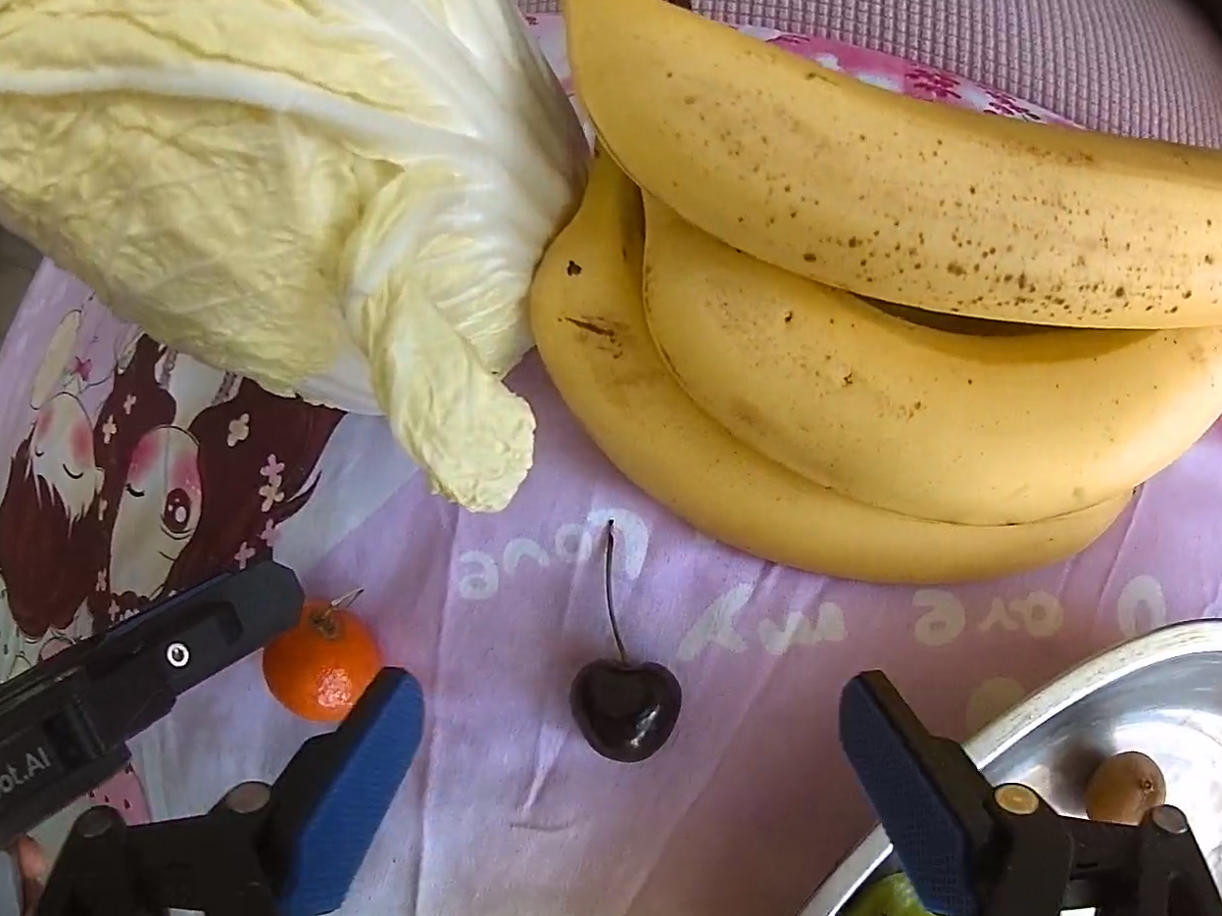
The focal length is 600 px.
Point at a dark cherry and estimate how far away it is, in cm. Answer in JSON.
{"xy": [623, 707], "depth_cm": 14.4}
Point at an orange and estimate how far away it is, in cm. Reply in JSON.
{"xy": [318, 667], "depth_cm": 15.0}
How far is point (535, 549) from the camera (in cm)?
16.8
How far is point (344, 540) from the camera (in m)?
0.184
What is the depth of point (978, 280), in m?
0.078
